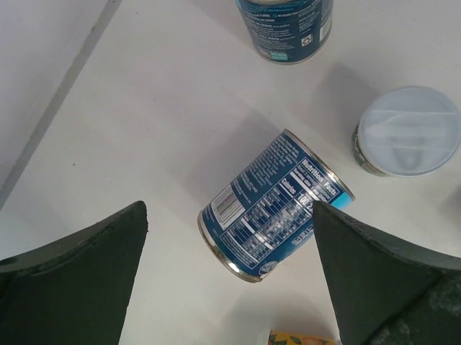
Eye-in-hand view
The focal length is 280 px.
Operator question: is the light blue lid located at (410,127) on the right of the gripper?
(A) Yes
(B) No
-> A
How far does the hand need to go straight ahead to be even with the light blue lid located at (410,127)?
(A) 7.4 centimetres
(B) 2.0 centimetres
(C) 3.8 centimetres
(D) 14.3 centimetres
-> A
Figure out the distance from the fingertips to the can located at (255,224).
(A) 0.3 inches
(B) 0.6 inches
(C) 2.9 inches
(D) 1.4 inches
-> C
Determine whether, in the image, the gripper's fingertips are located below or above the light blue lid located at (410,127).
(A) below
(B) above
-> A
